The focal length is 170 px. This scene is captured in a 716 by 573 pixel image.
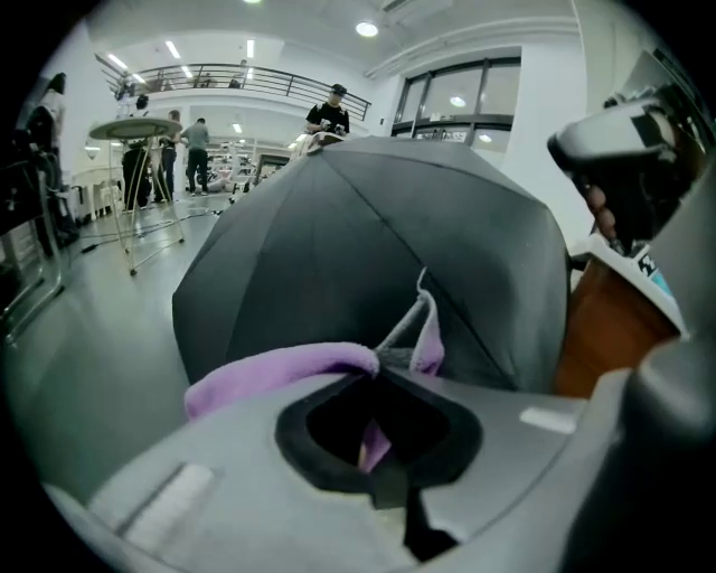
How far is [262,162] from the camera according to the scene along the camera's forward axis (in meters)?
1.879

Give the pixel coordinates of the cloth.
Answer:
(280, 368)

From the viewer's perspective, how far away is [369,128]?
13.675ft

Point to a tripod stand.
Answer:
(141, 169)
